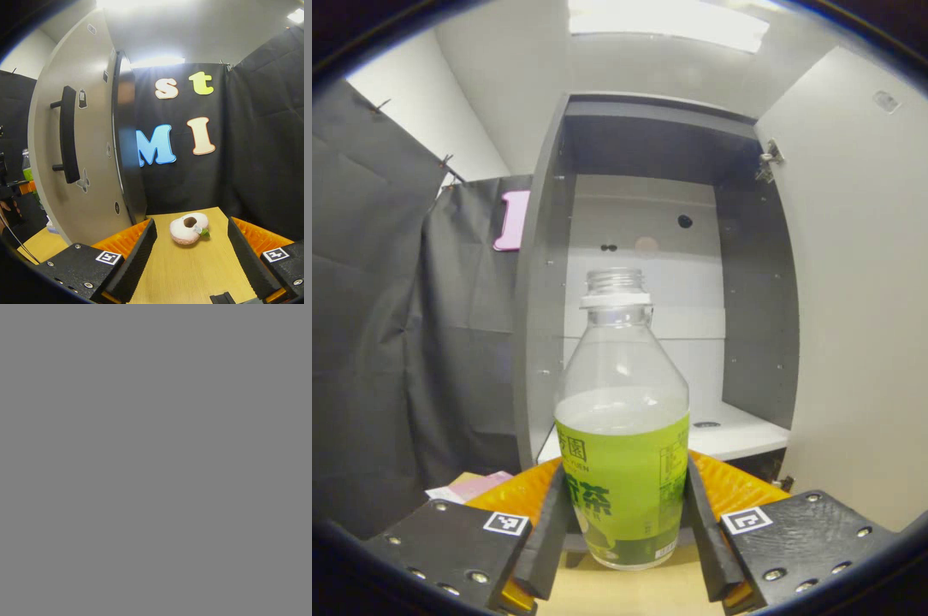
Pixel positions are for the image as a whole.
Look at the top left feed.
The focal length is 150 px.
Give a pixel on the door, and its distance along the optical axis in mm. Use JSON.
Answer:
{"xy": [84, 138], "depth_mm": 276}

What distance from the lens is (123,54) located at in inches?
18.31

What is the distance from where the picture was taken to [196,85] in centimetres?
104.5

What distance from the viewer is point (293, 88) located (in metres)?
0.395

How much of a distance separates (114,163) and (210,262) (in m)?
0.527

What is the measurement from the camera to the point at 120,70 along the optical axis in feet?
1.515

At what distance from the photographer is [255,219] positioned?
66.1 cm

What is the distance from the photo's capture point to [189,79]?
1064 millimetres

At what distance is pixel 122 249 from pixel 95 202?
207 millimetres

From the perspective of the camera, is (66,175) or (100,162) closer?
(66,175)

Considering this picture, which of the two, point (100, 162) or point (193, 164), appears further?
point (193, 164)

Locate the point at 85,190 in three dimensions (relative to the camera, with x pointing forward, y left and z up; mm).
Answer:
(250, 129, -80)

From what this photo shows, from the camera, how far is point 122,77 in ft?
1.649

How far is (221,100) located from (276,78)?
1.667 ft

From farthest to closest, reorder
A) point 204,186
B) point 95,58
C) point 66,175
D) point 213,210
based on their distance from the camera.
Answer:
point 204,186, point 213,210, point 95,58, point 66,175

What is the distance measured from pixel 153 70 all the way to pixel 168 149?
829 millimetres

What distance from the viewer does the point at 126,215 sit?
44.6 cm

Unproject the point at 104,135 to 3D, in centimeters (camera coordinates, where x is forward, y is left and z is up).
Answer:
(39.6, 13.5, 5.1)

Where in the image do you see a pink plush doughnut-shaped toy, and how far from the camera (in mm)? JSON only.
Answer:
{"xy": [188, 228], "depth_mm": 533}
